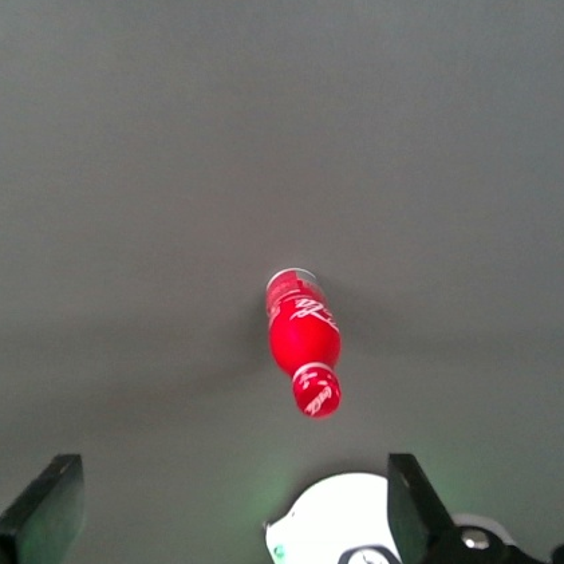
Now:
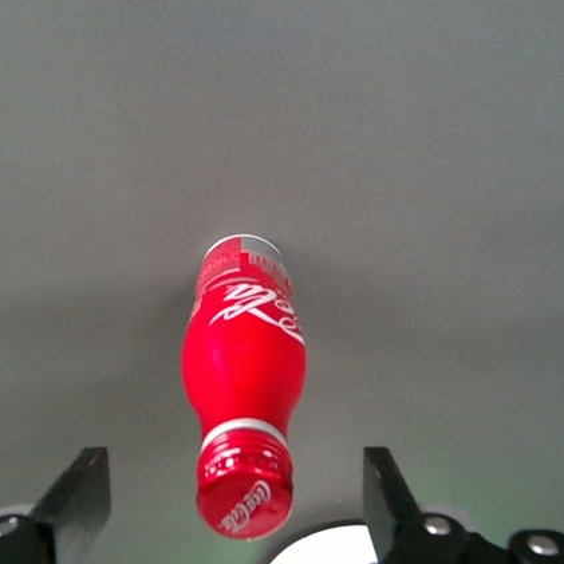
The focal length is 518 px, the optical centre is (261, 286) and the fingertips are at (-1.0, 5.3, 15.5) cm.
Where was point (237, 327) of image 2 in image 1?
[305, 323]
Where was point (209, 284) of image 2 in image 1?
[282, 298]
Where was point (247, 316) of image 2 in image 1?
[310, 316]
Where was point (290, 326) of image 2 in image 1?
[334, 324]
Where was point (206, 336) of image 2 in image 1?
[288, 327]
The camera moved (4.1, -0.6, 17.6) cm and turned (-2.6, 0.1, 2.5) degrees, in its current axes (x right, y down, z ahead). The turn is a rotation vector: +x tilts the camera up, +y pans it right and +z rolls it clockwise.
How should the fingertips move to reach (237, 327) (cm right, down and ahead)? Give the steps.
Same point in image 1: (305, 323)
Lens distortion: small
Corrected for the turn = (305, 323) rotated by (2.6, -0.1, -2.5) degrees = (305, 298)
Disparity in x = 305 - 237 = 68 px
Pixels from centre = 305 - 261 = 44 px
Depth = (focal length * move right - pixels from centre * move ahead) / disparity = (518 * 4.1 - 44 * 17.6) / 68 = (2123.8 - 774.4) / 68 = 1349.4 / 68 = 19.8 cm
Right of the camera = (x - centre x) * depth / focal length = (237 - 261) * 19.8 / 518 = -0.9 cm
Down from the camera = (y - centre y) * depth / focal length = (327 - 286) * 19.8 / 518 = 1.6 cm
Offset = (right, down, depth) - fingertips = (-0.9, 1.6, 19.8) - (-1.0, 5.3, 15.5) = (0.1, -3.7, 4.3) cm
Would the fingertips close on that exact spot? no
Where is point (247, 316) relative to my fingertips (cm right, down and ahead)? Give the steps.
Same point in image 1: (310, 316)
Lens distortion: small
Corrected for the turn = (310, 316) rotated by (2.6, -0.1, -2.5) degrees = (310, 290)
Disparity in x = 310 - 247 = 63 px
Pixels from centre = 310 - 261 = 49 px
Depth = (focal length * move right - pixels from centre * move ahead) / disparity = (518 * 4.1 - 49 * 17.6) / 63 = (2123.8 - 862.4) / 63 = 1261.4 / 63 = 20.0 cm
Right of the camera = (x - centre x) * depth / focal length = (247 - 261) * 20.0 / 518 = -0.5 cm
Down from the camera = (y - centre y) * depth / focal length = (316 - 286) * 20.0 / 518 = 1.2 cm
Offset = (right, down, depth) - fingertips = (-0.5, 1.2, 20.0) - (-1.0, 5.3, 15.5) = (0.5, -4.1, 4.5) cm
Would the fingertips close on that exact spot? no
